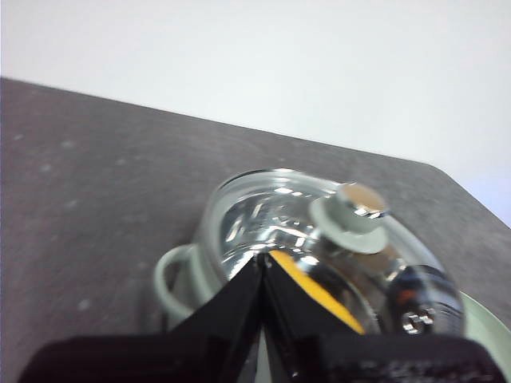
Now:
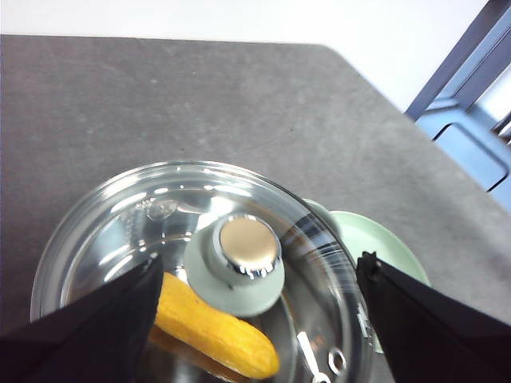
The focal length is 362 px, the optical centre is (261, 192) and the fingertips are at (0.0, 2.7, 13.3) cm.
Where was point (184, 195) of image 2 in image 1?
[302, 200]
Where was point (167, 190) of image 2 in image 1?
[289, 191]
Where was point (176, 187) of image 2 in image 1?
[298, 190]
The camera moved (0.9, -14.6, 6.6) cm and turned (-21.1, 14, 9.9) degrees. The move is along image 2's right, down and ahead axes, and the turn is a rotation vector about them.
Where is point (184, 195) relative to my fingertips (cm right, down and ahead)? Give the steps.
Same point in image 1: (302, 200)
Lens distortion: small
With the camera's turn undone = (302, 200) rotated by (21.1, -14, -9.9) degrees = (201, 61)
Disparity in y = 61 - 195 = -134 px
Pixels from centre = 61 - 192 = -131 px
Depth = (focal length * move down - pixels from centre * move ahead) / disparity = (362 * (-14.6) - (-131) * 6.6) / (-134) = (-5285.2 - (-864.6)) / (-134) = -4420.6 / (-134) = 33.0 cm
Right of the camera = (x - centre x) * depth / focal length = (184 - 261) * 33.0 / 362 = -7.0 cm
Down from the camera = (y - centre y) * depth / focal length = (195 - 192) * 33.0 / 362 = 0.3 cm
From the fingertips = (right, down, depth) - fingertips = (-7.0, 0.3, 33.0) - (0.0, 2.7, 13.3) = (-7.0, -2.4, 19.7) cm
Between the fingers? no
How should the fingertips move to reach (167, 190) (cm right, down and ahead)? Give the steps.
Same point in image 1: (289, 191)
Lens distortion: small
With the camera's turn undone = (289, 191) rotated by (21.1, -14, -9.9) degrees = (185, 53)
Disparity in y = 53 - 190 = -137 px
Pixels from centre = 53 - 192 = -139 px
Depth = (focal length * move down - pixels from centre * move ahead) / disparity = (362 * (-14.6) - (-139) * 6.6) / (-137) = (-5285.2 - (-917.4)) / (-137) = -4367.8 / (-137) = 31.9 cm
Right of the camera = (x - centre x) * depth / focal length = (167 - 261) * 31.9 / 362 = -8.3 cm
Down from the camera = (y - centre y) * depth / focal length = (190 - 192) * 31.9 / 362 = -0.2 cm
From the fingertips = (right, down, depth) - fingertips = (-8.3, -0.2, 31.9) - (0.0, 2.7, 13.3) = (-8.3, -2.9, 18.6) cm
Between the fingers? no
